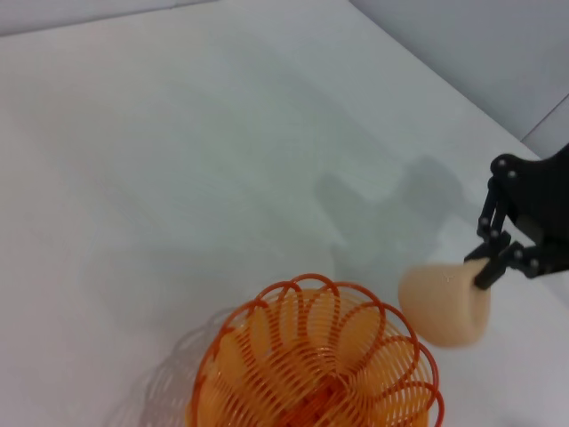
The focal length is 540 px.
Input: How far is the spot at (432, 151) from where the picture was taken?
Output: 67.9 cm
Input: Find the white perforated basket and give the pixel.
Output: Not in the image
